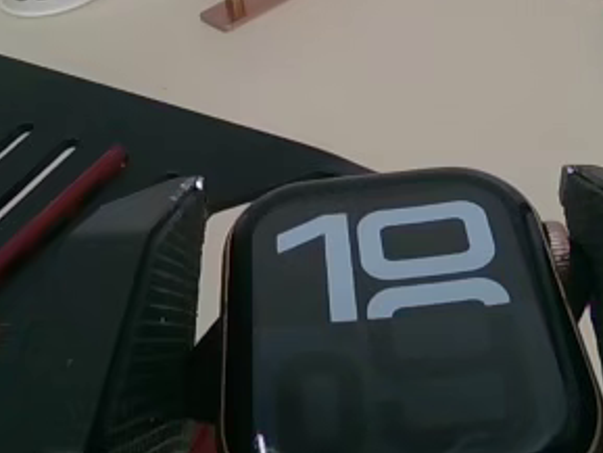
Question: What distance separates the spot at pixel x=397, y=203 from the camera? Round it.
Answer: The depth is 4 in.

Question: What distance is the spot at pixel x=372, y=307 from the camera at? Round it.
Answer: I'd say 3 in.

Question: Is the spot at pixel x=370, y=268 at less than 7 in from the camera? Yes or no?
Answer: yes

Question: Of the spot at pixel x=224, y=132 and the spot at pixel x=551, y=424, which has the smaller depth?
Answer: The spot at pixel x=551, y=424, by the look of it.

